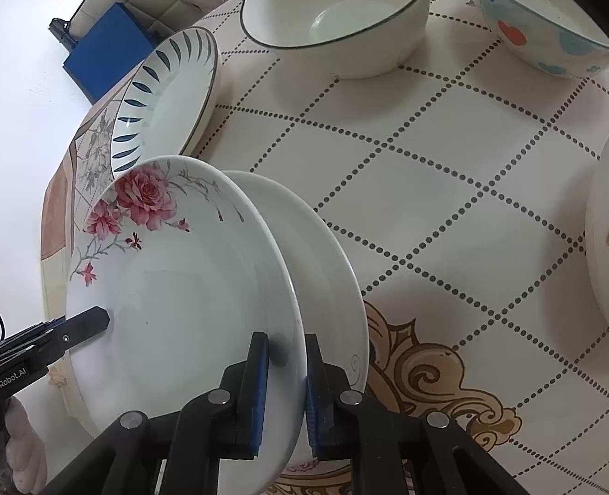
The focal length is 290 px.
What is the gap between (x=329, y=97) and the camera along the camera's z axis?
0.17m

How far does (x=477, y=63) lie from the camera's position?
0.12m

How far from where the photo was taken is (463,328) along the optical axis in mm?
132

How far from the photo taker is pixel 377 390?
0.497ft

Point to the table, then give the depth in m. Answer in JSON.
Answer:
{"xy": [447, 176], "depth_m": 0.137}

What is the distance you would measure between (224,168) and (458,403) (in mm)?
226

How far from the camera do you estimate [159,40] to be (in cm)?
69.0

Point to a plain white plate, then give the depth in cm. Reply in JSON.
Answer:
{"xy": [331, 269], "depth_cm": 12.9}

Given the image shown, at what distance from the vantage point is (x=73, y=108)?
638 mm

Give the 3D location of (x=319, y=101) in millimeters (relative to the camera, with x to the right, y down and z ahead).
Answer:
(11, -97, 172)

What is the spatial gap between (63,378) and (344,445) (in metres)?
0.86

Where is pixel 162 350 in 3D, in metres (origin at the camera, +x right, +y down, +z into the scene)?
(-0.088, 0.063, 0.154)

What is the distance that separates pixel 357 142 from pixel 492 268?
0.339 ft

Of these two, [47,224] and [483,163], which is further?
[47,224]

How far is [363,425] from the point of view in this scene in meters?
0.06

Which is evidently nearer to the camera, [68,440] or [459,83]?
[459,83]

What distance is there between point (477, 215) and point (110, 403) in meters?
0.27

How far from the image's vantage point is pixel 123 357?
16.6 centimetres

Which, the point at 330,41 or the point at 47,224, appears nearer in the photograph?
the point at 330,41
